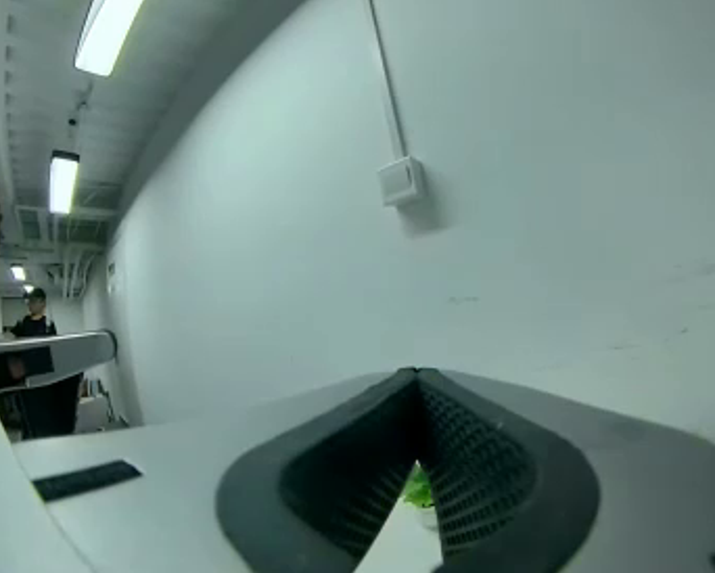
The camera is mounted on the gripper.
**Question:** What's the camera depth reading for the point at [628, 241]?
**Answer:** 16.1 in

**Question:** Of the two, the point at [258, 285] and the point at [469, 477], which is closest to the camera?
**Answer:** The point at [469, 477]

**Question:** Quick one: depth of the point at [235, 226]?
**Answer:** 49.5 in

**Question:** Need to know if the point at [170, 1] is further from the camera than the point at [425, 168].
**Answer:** Yes

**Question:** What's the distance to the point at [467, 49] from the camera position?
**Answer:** 21.8 in

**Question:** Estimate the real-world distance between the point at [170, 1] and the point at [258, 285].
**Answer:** 61.7 in

